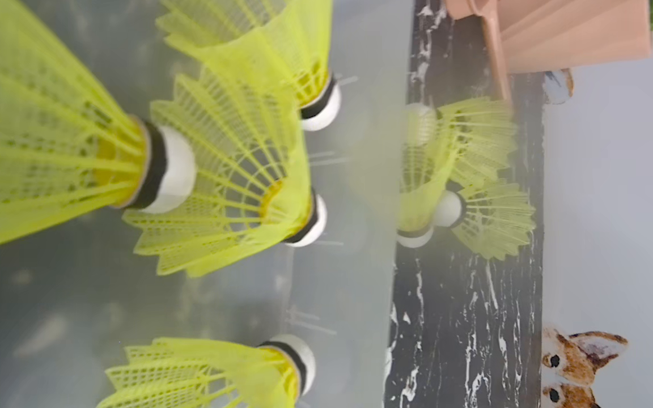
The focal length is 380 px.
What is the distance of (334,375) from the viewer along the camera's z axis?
0.157m

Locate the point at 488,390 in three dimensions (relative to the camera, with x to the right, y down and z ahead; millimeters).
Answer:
(165, 180, 398)

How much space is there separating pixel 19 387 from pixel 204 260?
2.41 inches

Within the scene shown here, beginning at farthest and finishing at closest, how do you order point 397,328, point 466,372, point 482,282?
point 482,282 → point 466,372 → point 397,328

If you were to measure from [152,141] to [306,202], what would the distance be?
0.178 ft

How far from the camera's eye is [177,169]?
10.6 cm

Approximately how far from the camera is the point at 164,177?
103mm

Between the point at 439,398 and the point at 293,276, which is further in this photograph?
the point at 439,398

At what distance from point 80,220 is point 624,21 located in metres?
0.407

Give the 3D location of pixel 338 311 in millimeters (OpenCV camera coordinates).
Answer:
(4, 43, 161)

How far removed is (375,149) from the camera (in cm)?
16.2

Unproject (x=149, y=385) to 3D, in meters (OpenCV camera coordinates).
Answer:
(-0.061, 0.059, 0.125)

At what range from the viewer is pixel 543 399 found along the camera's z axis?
60.1cm

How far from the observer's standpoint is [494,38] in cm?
35.7

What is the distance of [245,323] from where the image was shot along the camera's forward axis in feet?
0.527

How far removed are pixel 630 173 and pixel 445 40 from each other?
41.6 cm

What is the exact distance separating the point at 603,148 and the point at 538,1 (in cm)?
33.5

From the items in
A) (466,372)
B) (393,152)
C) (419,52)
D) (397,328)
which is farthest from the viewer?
(466,372)

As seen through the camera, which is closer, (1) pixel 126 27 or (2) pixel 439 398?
(1) pixel 126 27

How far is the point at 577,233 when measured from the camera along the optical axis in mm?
596

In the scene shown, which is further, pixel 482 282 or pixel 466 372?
pixel 482 282

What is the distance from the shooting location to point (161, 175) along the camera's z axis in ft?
0.334

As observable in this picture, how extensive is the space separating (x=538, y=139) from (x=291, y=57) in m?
0.544
